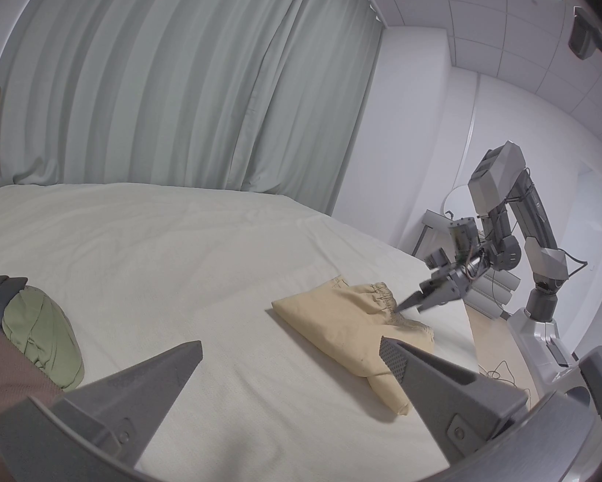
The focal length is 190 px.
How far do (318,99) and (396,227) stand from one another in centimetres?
158.3

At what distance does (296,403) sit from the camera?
17.4cm

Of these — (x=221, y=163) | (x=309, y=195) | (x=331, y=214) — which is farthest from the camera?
(x=331, y=214)

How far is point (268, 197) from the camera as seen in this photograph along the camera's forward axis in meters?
1.370

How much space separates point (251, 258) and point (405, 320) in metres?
0.360

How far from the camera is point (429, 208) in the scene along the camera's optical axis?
2.204 m

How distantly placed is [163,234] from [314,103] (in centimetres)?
160.6

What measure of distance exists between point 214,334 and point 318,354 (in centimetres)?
15.2

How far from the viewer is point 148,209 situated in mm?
525

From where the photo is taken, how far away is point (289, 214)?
3.304ft

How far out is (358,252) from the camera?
74.9 centimetres

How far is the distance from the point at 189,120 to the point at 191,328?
1.121m

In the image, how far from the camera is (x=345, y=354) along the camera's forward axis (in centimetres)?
21.5

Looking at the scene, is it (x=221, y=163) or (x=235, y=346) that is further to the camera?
(x=221, y=163)

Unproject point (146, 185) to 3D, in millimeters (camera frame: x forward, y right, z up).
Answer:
(777, -783, 291)

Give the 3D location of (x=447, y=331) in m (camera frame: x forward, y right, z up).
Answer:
(0.401, 0.387, -0.230)

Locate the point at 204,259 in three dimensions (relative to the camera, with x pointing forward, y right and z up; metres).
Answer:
(0.377, -0.205, -0.038)

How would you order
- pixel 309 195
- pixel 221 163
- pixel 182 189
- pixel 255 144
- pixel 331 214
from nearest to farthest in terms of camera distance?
pixel 182 189 → pixel 221 163 → pixel 255 144 → pixel 309 195 → pixel 331 214

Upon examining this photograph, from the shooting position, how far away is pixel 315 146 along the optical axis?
1.696 m

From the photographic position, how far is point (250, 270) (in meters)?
0.395

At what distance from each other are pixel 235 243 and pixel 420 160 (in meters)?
2.181

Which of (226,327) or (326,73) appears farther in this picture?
(326,73)
